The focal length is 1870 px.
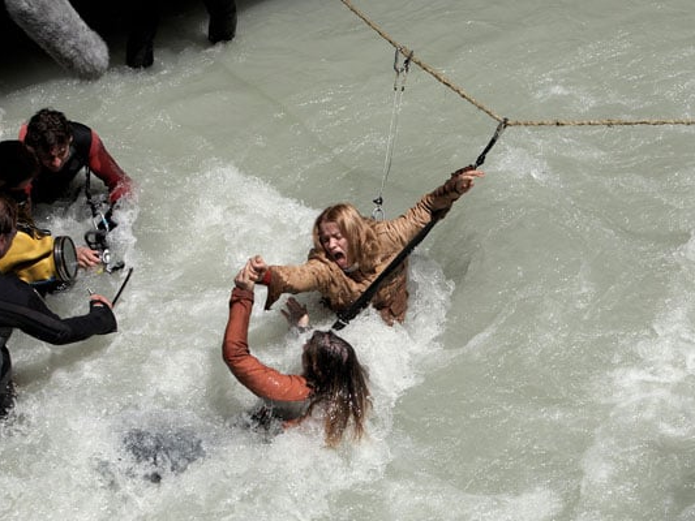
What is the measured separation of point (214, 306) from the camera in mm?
10913

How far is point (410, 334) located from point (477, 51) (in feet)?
18.0

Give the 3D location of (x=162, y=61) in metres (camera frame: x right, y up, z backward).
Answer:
(-1.52, 1.63, -15.34)

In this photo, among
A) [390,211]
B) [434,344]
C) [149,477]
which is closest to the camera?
[149,477]

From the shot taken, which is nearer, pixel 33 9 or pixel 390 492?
pixel 390 492

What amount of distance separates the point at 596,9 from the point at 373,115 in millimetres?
3207

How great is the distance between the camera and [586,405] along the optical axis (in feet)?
31.4

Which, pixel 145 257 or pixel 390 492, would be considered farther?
pixel 145 257

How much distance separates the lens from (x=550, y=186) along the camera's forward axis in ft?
40.5

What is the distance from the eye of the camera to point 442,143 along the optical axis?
13329 mm

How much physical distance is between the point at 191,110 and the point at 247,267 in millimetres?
5830

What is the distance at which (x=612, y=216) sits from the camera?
39.0 ft

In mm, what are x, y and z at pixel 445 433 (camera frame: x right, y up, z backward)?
(495, -874, -9454)

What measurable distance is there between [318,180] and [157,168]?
113cm

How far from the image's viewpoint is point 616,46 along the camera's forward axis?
1528 cm

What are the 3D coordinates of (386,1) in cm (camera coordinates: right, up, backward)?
(35, 233, -1681)

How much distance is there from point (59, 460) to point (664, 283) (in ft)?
12.5

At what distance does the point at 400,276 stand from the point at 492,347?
789 millimetres

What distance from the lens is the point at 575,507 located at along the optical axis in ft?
28.4

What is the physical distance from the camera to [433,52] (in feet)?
50.4

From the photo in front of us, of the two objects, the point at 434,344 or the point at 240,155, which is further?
the point at 240,155

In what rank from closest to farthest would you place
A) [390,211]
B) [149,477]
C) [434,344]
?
[149,477], [434,344], [390,211]

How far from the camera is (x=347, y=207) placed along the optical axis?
895cm
